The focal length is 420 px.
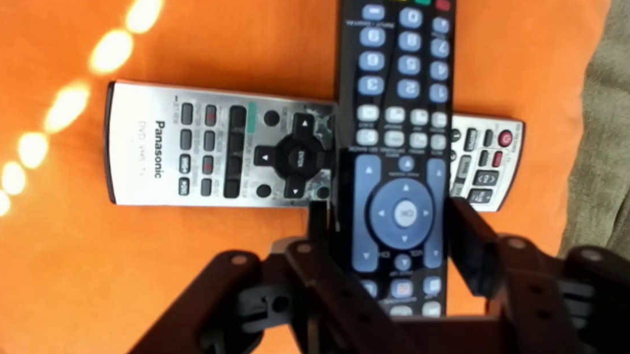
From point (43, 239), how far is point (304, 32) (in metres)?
0.151

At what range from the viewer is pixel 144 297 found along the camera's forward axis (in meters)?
0.203

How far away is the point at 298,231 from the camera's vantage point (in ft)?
0.670

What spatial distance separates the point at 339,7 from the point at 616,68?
0.430 metres

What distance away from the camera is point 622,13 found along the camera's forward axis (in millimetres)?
430

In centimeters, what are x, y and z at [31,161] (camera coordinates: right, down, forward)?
(-12.1, -0.7, 17.9)

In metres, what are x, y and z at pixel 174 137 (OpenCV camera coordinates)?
(-0.055, -0.016, 0.166)

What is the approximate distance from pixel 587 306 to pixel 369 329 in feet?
0.233

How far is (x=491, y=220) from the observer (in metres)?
0.233

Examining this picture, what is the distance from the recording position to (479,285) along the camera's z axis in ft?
0.445

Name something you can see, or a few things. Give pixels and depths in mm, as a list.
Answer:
- black remote control (398, 138): 154 mm
- pale number keys (409, 64): 152 mm
- silver Panasonic remote (217, 147): 171 mm

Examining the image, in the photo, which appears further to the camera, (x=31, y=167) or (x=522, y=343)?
(x=31, y=167)

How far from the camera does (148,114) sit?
161 mm

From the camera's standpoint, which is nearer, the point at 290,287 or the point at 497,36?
the point at 290,287

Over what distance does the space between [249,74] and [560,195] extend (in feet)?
0.663

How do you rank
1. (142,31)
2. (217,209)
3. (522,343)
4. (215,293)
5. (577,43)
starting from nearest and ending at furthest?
(522,343) < (215,293) < (142,31) < (217,209) < (577,43)

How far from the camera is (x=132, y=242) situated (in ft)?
0.633

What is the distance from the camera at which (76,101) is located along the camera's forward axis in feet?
0.570
